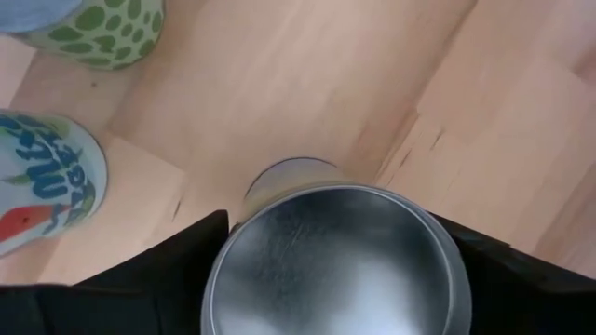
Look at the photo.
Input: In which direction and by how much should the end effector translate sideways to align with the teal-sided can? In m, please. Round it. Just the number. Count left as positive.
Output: +0.11
